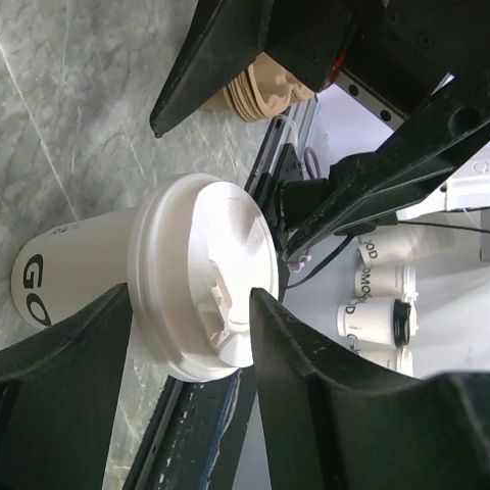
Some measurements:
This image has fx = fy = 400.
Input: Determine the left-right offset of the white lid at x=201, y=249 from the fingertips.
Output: Right by 4mm
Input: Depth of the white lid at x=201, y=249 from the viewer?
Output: Approximately 147mm
